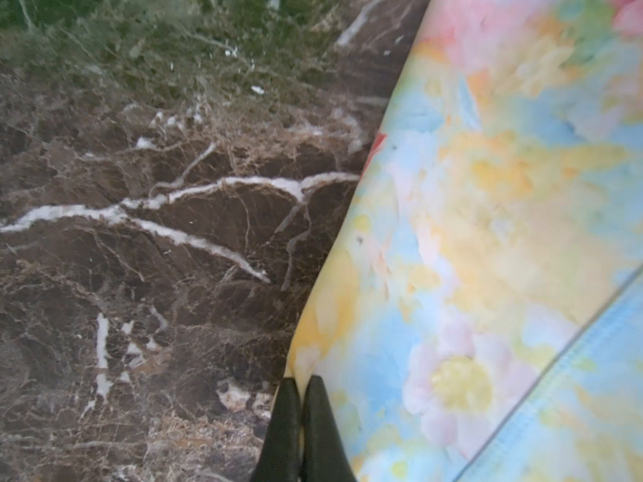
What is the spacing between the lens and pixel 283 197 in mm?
142

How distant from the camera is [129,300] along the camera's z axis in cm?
13.5

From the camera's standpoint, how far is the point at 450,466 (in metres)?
0.119

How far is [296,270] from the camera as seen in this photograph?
5.42 inches

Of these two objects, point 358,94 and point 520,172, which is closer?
point 520,172

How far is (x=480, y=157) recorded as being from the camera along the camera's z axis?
13.0 centimetres

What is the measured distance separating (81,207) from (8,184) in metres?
0.048

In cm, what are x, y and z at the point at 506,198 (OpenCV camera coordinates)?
(8.0, -1.7, 12.5)

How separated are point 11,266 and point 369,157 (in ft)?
0.665

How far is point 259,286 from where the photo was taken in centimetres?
13.7

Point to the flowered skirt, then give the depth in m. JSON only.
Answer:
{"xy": [502, 250], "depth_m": 0.122}

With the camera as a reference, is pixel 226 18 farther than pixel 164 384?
Yes

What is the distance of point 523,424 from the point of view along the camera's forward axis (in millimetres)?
117

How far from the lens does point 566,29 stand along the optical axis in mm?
138

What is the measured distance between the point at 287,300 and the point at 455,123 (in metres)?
0.114

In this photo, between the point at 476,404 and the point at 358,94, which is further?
the point at 358,94

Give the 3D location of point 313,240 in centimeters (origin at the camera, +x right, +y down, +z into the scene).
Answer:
(-0.5, 0.0, 13.9)

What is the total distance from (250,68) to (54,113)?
0.118 meters
